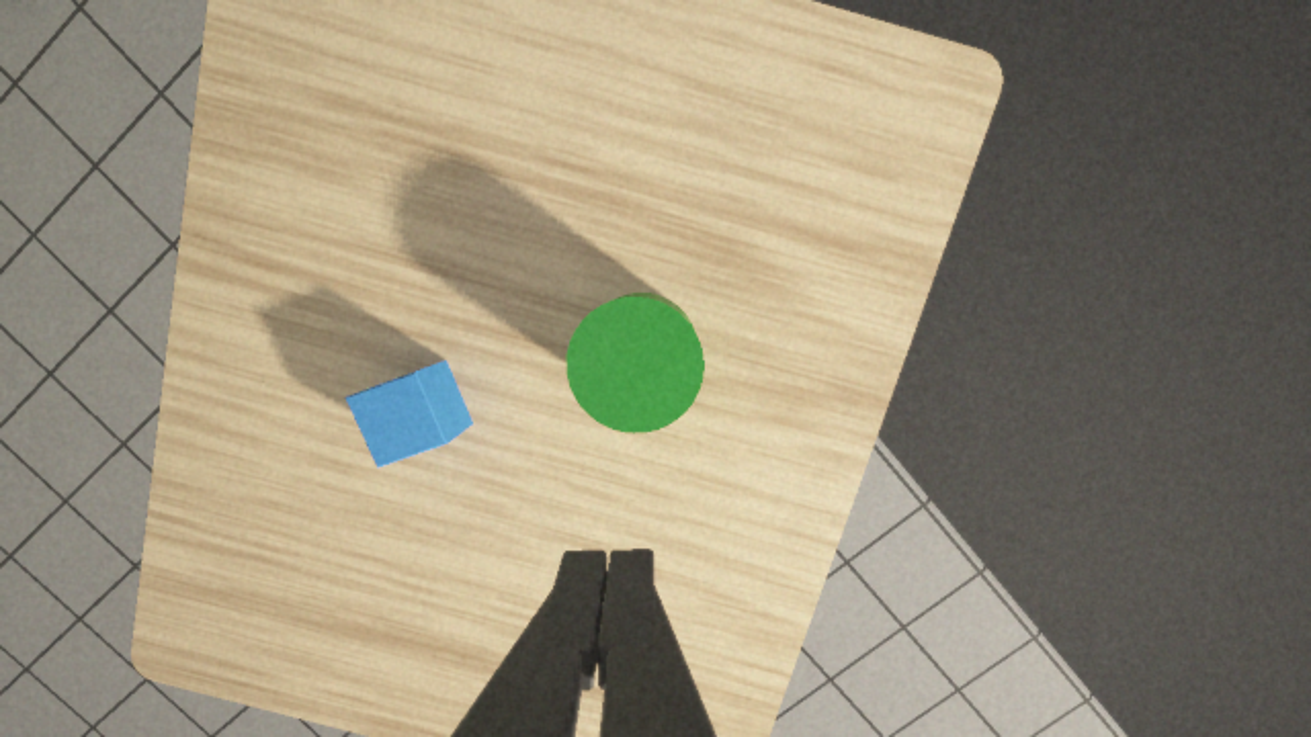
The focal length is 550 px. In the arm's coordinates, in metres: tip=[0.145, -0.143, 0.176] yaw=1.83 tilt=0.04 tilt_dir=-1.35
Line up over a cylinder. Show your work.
Cylinder: pixel (636, 363)
Where the gripper would land: (642, 404)
Error right in the picture ~ 0.001 m
Error up in the picture ~ 0.031 m
Picture right, in the arm's axes = (cos(yaw), sin(yaw)) = (cos(1.83), sin(1.83)) = (-0.256, 0.967)
Picture up, in the arm's axes = (-sin(yaw), cos(yaw)) = (-0.967, -0.256)
Move = error right * picture right + error up * picture up = 0.001 * (-0.256, 0.967) + 0.031 * (-0.967, -0.256) = (-0.030, -0.007) m
Goal = tip + move = (0.145, -0.143) + (-0.030, -0.007) = (0.115, -0.150) m
Length of the move = sqrt((-0.030)**2 + (-0.007)**2) = 0.031 m
Already lined up (within 0.02 m)? 0.031 >= 0.02, so no
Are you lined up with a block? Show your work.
Block: pixel (410, 414)
Where the gripper would land: (642, 404)
Error right in the picture ~ -0.105 m
Error up in the picture ~ 0.005 m
Picture right, in the arm's axes = (cos(yaw), sin(yaw)) = (cos(1.83), sin(1.83)) = (-0.256, 0.967)
Picture up, in the arm's axes = (-sin(yaw), cos(yaw)) = (-0.967, -0.256)
Move = error right * picture right + error up * picture up = -0.105 * (-0.256, 0.967) + 0.005 * (-0.967, -0.256) = (0.022, -0.103) m
Goal = tip + move = (0.145, -0.143) + (0.022, -0.103) = (0.167, -0.246) m
Length of the move = sqrt(0.022**2 + (-0.103)**2) = 0.105 m
Lined up (within 0.02 m)? 0.105 >= 0.02, so no
